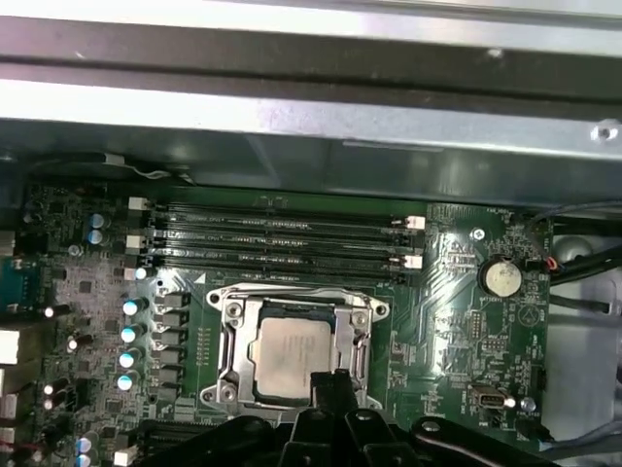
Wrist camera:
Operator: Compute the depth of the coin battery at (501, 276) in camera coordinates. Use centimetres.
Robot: 21.3 centimetres
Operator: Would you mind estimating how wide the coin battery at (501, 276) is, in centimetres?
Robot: 2.3 centimetres
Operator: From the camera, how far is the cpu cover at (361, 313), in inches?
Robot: 8.3 inches
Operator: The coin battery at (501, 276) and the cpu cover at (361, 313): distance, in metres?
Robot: 0.081 metres
